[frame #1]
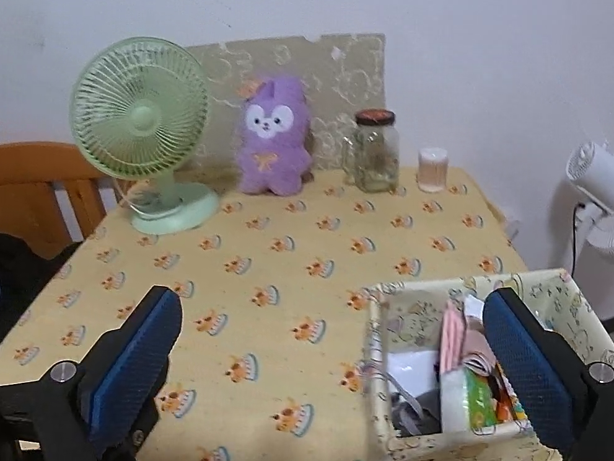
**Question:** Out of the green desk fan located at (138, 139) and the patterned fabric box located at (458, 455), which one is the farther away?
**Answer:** green desk fan

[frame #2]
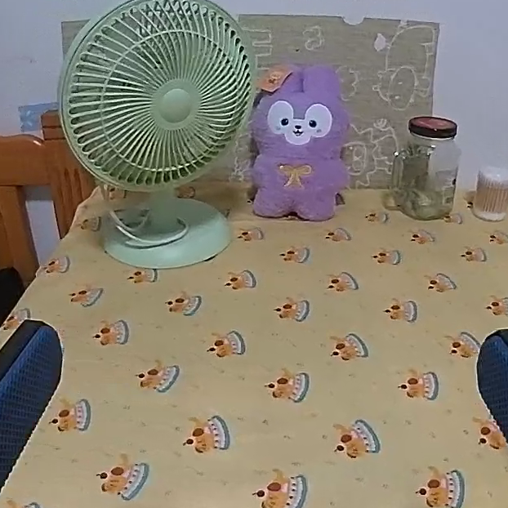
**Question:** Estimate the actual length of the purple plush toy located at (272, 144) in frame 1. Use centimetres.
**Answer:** 22.7

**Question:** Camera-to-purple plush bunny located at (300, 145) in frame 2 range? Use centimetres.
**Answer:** 70.2

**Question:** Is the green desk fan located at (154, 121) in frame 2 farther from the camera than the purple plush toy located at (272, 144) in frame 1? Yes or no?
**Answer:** no

